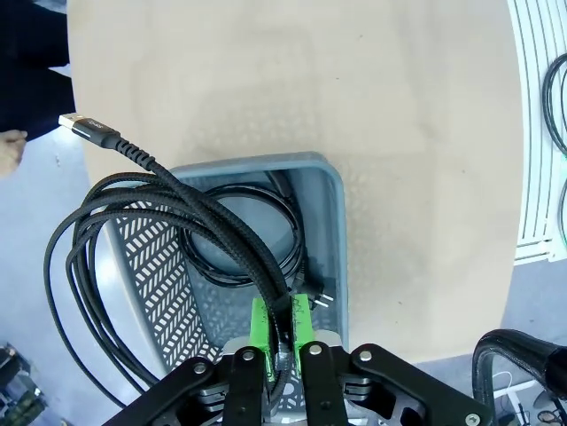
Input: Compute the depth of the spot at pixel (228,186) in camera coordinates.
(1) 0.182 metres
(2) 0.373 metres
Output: (2) 0.373 metres
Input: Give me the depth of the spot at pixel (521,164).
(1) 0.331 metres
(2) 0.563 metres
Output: (1) 0.331 metres
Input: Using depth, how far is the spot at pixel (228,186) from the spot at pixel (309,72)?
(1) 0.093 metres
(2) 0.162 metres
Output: (2) 0.162 metres
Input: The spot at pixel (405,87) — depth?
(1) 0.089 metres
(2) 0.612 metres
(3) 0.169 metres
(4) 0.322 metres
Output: (4) 0.322 metres
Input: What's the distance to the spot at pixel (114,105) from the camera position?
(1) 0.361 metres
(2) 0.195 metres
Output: (1) 0.361 metres
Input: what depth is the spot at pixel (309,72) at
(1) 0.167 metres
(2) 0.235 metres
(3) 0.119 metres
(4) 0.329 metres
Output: (4) 0.329 metres
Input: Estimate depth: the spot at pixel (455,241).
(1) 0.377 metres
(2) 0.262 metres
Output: (1) 0.377 metres
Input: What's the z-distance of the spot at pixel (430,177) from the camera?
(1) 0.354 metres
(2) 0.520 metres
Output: (1) 0.354 metres
